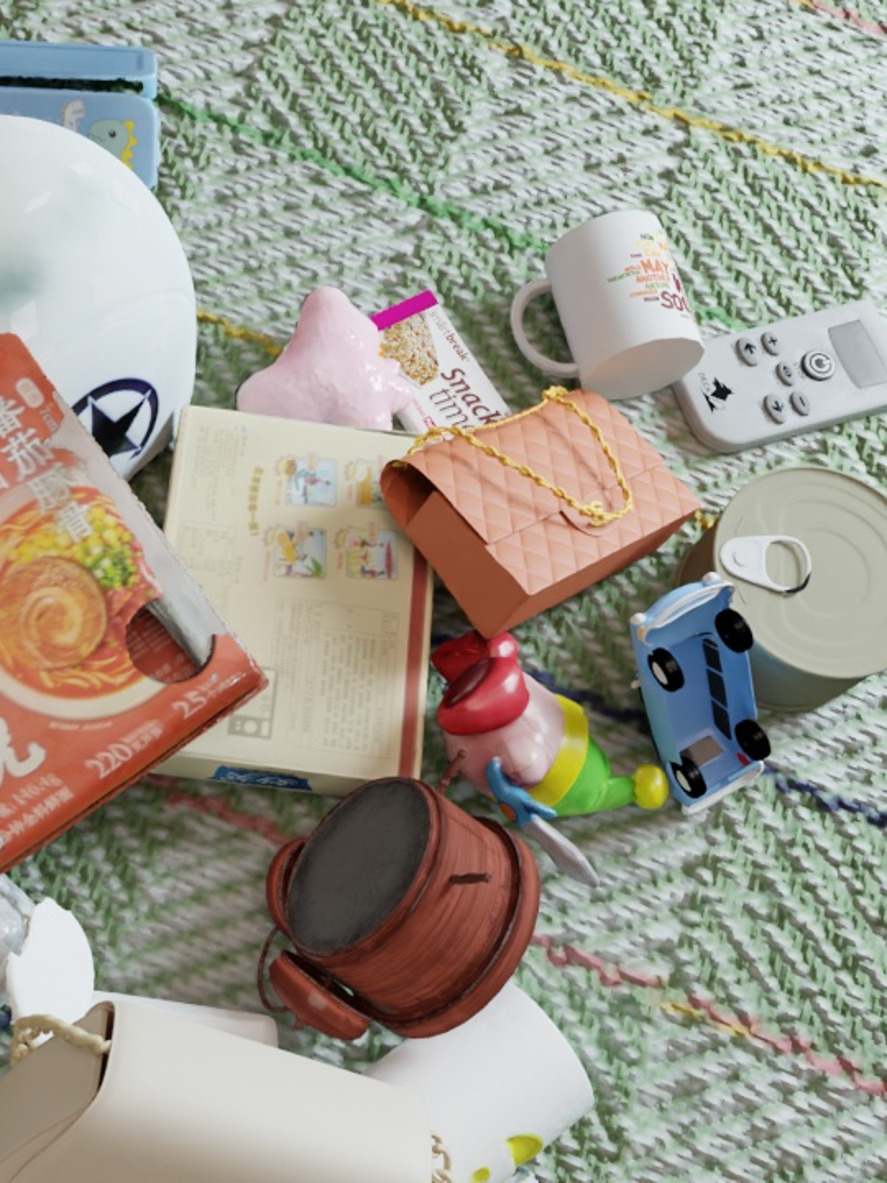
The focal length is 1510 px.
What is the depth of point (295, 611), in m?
0.815
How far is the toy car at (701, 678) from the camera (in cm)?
81.3
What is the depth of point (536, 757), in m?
0.759
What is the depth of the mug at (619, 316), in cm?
92.8
